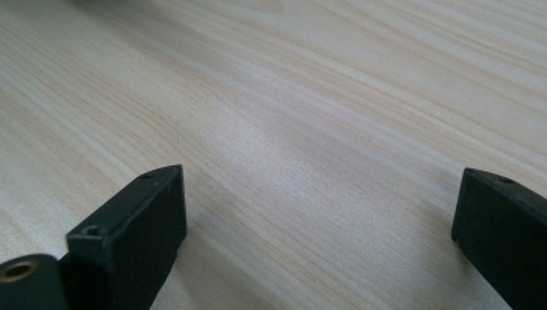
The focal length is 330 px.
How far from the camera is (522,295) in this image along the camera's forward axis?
2.46 inches

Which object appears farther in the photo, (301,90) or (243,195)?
(301,90)

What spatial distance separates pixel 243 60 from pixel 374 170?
7.0 centimetres

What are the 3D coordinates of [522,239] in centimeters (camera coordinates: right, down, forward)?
(5.0, 1.7, 6.3)

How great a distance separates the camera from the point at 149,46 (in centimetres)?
14.2

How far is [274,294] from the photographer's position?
93 millimetres

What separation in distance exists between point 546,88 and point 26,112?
0.671ft

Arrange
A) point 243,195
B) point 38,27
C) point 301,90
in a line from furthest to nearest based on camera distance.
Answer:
point 38,27
point 301,90
point 243,195

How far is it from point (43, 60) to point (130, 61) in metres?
0.04

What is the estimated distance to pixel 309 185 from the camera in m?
0.11

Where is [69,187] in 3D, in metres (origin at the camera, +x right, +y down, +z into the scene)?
(-0.069, 0.011, 0.112)

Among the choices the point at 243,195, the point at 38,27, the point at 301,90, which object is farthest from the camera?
the point at 38,27

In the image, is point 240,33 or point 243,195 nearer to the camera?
point 243,195

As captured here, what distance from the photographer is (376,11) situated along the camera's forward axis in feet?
0.49

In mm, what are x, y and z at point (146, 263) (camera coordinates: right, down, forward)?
(-26, 23, 68)

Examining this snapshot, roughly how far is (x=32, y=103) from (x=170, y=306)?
98 mm

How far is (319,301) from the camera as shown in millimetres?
91

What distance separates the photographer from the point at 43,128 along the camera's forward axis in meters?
0.12

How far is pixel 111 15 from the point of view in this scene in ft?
0.50

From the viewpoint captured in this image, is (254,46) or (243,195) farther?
(254,46)

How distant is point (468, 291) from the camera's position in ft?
0.30
